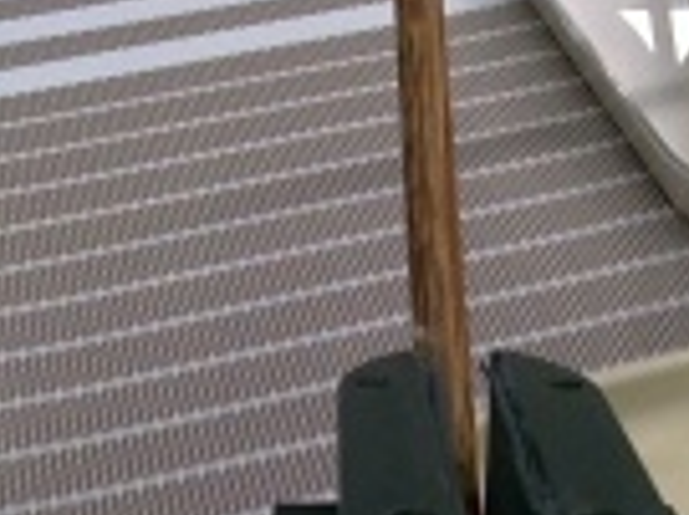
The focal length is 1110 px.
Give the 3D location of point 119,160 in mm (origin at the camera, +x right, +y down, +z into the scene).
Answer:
(-54, -23, 271)

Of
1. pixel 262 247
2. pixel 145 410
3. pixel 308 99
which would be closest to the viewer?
pixel 145 410

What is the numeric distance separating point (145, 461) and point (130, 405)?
15 mm

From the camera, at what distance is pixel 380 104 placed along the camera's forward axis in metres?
0.282

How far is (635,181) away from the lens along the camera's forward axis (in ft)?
0.857

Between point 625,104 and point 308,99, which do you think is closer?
point 625,104

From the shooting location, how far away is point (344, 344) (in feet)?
0.747

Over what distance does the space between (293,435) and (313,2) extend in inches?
5.79

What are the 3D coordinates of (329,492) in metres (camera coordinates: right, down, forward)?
(-0.003, 0.044, 0.202)

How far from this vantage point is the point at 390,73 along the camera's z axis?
0.956 ft

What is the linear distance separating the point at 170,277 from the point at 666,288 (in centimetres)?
10.7

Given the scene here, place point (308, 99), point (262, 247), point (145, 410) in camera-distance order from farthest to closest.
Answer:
point (308, 99)
point (262, 247)
point (145, 410)

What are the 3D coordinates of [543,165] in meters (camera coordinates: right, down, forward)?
(0.047, -0.021, 0.265)

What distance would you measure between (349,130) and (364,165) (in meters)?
0.014

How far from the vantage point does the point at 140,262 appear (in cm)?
24.6

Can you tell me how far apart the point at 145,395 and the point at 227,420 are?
0.018 metres

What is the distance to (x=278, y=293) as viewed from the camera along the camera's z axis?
0.239m

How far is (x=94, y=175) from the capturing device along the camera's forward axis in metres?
0.267

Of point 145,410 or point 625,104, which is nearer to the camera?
point 145,410

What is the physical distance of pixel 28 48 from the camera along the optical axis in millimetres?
304

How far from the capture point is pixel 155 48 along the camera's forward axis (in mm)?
302

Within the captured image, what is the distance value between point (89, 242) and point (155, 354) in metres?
0.038
